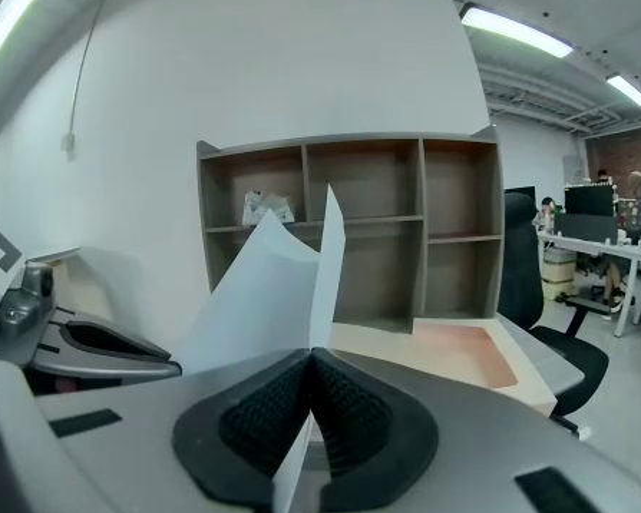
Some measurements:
How far is the surface at [277, 83] away from the surface at [446, 370]? In mm, please. A rough figure will do. Leave out the unit.
958

How far is the surface at [184, 300] away from the surface at [237, 235]? In mm, please. A rough figure will do. Leave out the unit.
363

How far is the surface at [399, 199] away from the surface at [169, 121]? In mm, please. A rough figure will do. Leave out the unit.
889

For this photo, is the surface at [184, 300] or the surface at [399, 199] closer to the camera?
surface at [399, 199]

How much more distant than the surface at [446, 370] is the surface at [169, 121]? In mm, please. A rough figure will do. Leave out the unit.
191

